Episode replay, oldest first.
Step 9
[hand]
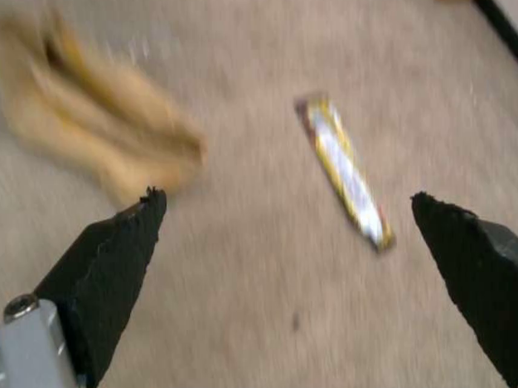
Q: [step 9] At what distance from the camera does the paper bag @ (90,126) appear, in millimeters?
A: about 265 millimetres
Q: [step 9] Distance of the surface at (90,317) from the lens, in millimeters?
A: about 74 millimetres
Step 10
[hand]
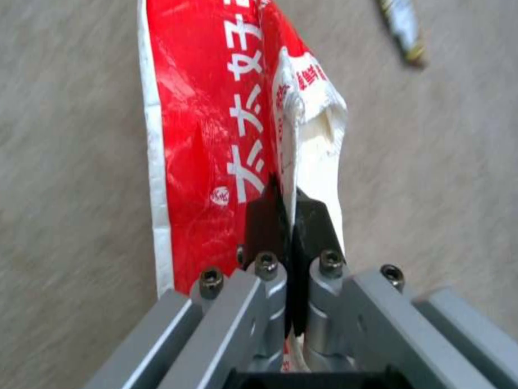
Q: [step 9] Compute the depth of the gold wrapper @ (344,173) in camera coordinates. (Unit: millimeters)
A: about 411 millimetres
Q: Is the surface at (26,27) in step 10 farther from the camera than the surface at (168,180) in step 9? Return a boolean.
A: false
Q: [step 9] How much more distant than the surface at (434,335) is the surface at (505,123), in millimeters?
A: about 358 millimetres
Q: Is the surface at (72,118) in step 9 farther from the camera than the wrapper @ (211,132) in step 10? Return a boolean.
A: true
